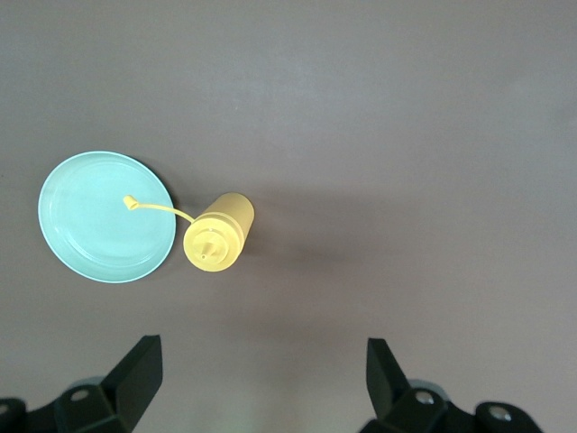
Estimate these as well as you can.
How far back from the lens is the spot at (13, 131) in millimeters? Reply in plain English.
In camera coordinates, the spot at (13, 131) has a depth of 502 millimeters.
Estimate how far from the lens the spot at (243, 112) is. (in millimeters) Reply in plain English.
The range from the camera to the spot at (243, 112) is 501 millimeters.
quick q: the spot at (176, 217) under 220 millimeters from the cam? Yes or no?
No.
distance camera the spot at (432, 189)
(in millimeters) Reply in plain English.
The spot at (432, 189) has a depth from the camera of 533 millimeters.
